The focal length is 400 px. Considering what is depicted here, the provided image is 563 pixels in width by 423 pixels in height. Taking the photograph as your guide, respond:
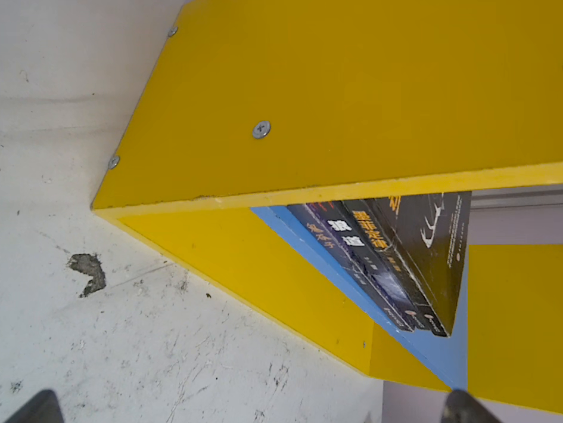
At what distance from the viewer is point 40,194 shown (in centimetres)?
24.7

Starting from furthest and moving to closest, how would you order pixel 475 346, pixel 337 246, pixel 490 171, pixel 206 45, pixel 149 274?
pixel 475 346
pixel 149 274
pixel 206 45
pixel 337 246
pixel 490 171

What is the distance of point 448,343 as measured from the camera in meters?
0.51

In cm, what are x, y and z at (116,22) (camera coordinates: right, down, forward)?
(-12.9, -13.7, 29.8)

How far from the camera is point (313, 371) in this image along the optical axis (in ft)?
1.69

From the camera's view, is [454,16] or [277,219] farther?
[277,219]

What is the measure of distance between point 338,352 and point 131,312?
0.33 metres

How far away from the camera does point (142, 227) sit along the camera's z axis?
0.975 ft

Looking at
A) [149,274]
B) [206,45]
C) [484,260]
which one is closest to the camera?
[206,45]

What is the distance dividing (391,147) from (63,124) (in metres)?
0.22

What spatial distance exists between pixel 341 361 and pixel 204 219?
0.33 meters

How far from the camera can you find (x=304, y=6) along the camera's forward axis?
0.25m

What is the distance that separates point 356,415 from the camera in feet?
2.01

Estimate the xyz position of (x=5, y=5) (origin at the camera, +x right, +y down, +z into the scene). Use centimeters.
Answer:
(-17.2, -12.0, 23.2)

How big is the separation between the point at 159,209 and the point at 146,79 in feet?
0.44

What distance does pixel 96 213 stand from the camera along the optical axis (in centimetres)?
27.4

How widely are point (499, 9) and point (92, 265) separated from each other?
271 millimetres

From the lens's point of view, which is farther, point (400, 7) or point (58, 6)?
point (58, 6)

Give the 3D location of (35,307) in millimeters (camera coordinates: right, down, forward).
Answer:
(-152, 55, 242)

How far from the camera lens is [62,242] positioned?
0.26 metres

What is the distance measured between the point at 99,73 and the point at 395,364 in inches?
21.34

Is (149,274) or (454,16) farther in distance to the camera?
(149,274)

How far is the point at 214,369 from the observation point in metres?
0.37
